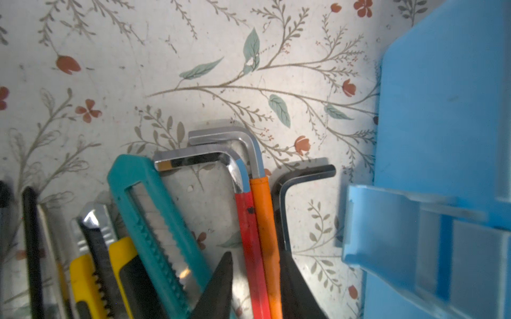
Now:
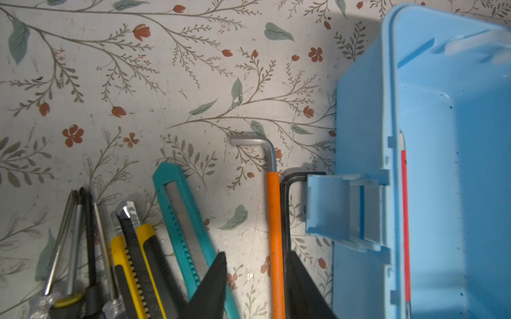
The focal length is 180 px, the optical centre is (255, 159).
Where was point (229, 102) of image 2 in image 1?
[239, 64]
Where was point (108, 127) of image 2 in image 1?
[50, 88]
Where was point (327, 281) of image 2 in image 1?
[357, 314]
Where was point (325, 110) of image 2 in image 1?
[371, 88]
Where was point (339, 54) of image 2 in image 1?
[394, 10]
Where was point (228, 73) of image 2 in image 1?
[240, 21]
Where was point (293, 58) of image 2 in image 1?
[333, 8]
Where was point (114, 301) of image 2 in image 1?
out of view
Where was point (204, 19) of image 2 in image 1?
out of view
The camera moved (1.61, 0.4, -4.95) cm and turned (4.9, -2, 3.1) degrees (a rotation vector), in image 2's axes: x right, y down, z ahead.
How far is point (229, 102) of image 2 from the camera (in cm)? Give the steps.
Same point in image 1: (239, 64)
Lens distortion: small, but non-square pixels can throw off triangulation
Depth ≈ 17.1 cm
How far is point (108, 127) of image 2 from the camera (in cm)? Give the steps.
Same point in image 1: (50, 88)
Lens distortion: small
Without the rotation = (50, 88) rotated by (-4.9, 2, -3.1) degrees = (66, 118)
Shift in x = 66 - 108 = -42 px
Pixels from centre = 66 - 255 = -189 px
Depth = (focal length · move right - pixels from centre · move ahead) / shift = (180 · 1.61 - (-189) · (-4.95)) / (-42) = (289.8 - 935.55) / (-42) = -645.75 / (-42) = 15.4 cm
